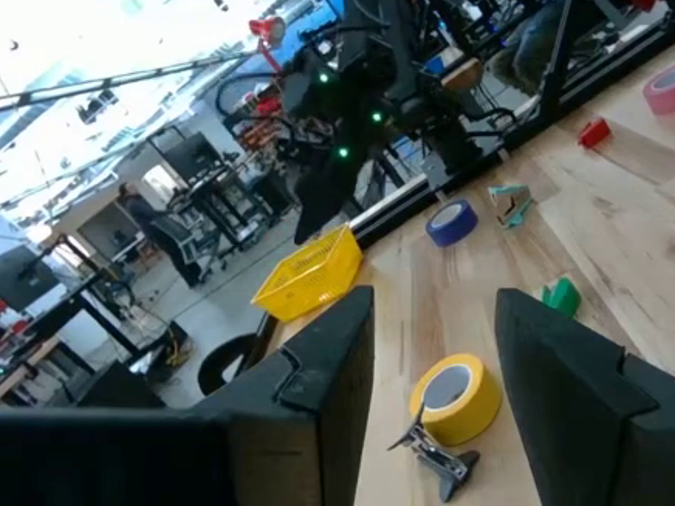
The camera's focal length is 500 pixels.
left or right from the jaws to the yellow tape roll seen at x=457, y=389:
right
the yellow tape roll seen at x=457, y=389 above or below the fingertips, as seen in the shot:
below
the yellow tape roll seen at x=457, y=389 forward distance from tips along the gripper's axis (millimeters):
195
